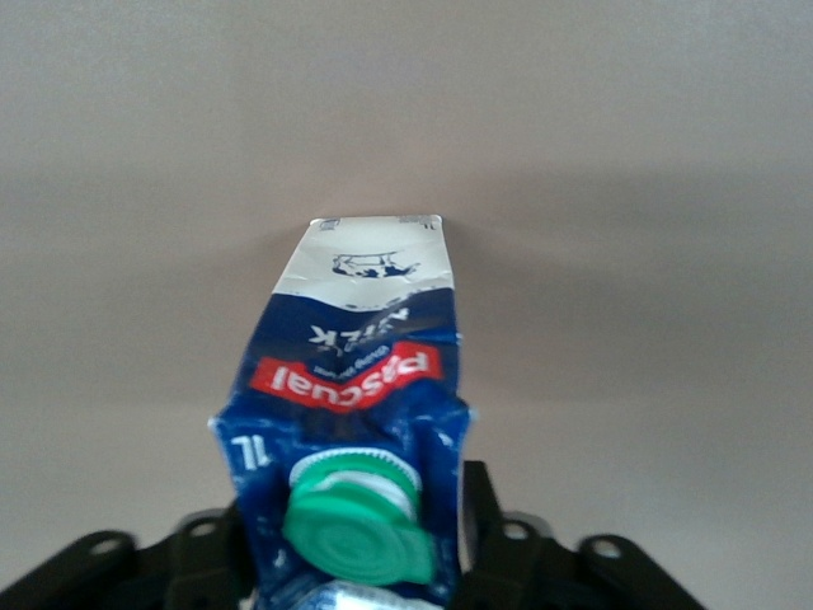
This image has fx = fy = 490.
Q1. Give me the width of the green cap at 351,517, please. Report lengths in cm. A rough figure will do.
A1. Around 3 cm across.

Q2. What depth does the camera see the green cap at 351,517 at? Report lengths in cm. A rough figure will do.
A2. It's 11 cm away.

